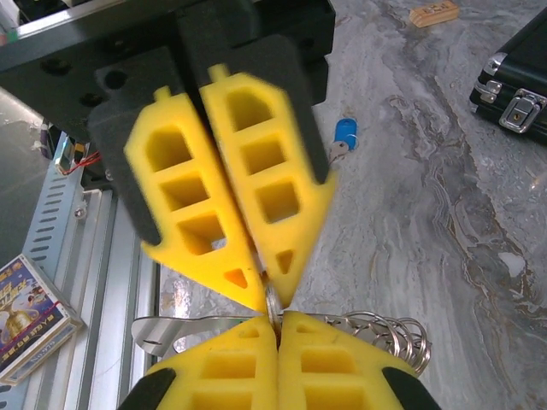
> Should a planner that only sees the left half of the picture be able to grasp the black case @ (513, 77)?
No.
> Should an alarm that triggers when the blue key @ (344, 133) is right of the gripper in the camera view stay silent?
No.
> If I flick the black case @ (513, 77) sideways toward whichever left-or-right border of the image is farthest, does it go left or right?
Left.
